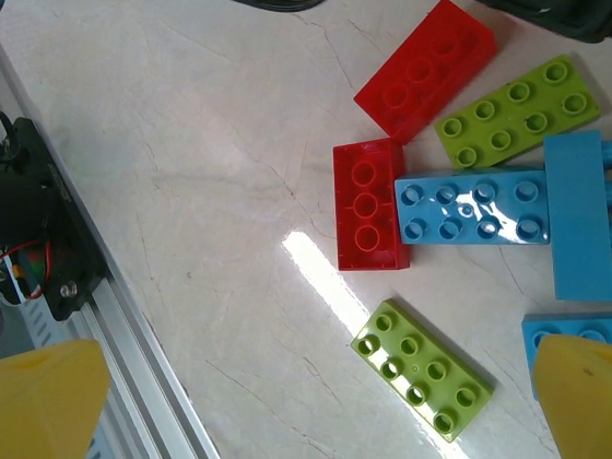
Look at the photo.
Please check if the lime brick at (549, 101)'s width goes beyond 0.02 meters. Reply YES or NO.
YES
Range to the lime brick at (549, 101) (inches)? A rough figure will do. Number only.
7
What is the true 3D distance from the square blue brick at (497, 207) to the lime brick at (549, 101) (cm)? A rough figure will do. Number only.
5
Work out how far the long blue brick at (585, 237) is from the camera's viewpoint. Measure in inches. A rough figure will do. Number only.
6
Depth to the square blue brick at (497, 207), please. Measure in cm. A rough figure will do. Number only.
18
